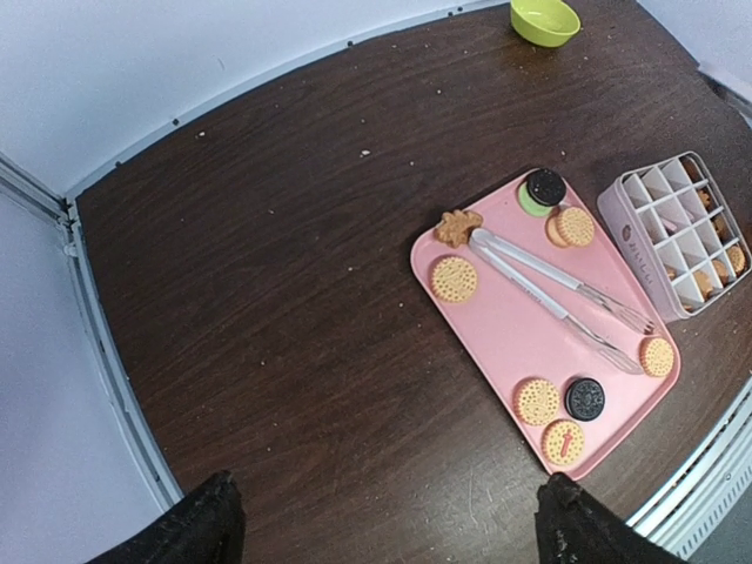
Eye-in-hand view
The gap from the gripper tips to the tan biscuit located at (656, 353) is around 42.3 centimeters.
Centering the tool tip on the black cookie located at (585, 398) calls for a sideways translation of 20.3 centimeters to the right.
To center on the round tan cookie located at (562, 441), the arm must translate right.
The fingertips would draw level with the black cookie located at (585, 398) after a forward move of 22.8 centimeters.
